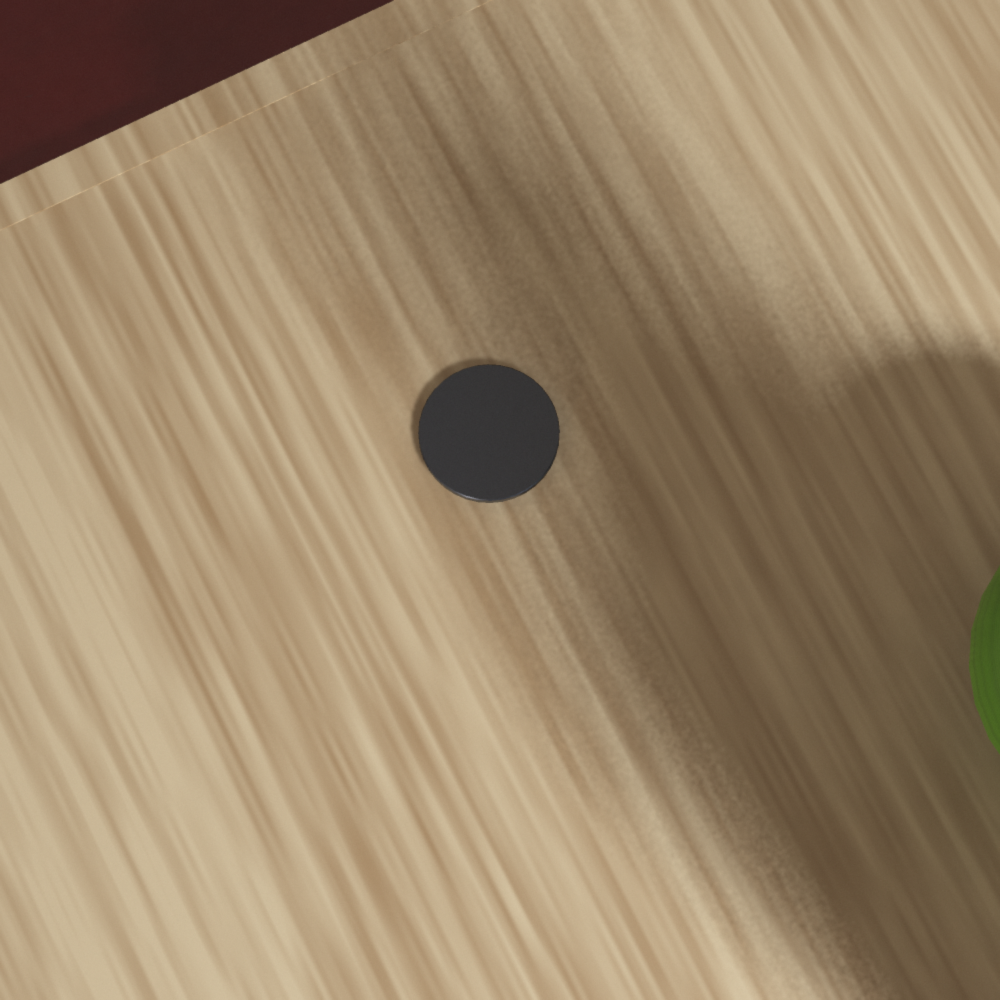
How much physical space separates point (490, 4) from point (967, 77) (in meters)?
0.090

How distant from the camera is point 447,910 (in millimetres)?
485

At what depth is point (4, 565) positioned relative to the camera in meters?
0.500

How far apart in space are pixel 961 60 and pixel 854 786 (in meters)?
0.138

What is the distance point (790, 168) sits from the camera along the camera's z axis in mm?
518

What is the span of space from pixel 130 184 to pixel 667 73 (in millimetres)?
101

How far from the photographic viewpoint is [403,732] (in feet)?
1.617

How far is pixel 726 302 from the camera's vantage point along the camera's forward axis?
1.680ft

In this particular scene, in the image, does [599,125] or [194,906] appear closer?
[194,906]

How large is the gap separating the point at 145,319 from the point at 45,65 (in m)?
0.742

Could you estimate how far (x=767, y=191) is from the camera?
517mm

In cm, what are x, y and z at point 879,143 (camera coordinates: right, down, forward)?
(7.0, -6.6, 52.0)

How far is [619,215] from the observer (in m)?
0.516

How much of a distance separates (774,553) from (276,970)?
4.48 inches

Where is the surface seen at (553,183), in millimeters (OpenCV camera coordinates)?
(10, -58, 518)

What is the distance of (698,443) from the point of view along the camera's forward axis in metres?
0.506

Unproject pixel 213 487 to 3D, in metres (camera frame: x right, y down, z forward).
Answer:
(-0.051, -0.002, 0.504)

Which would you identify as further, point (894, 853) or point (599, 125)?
point (599, 125)

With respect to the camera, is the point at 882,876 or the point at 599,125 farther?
the point at 599,125

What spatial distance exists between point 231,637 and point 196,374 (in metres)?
0.049

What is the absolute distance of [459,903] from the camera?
48.6cm
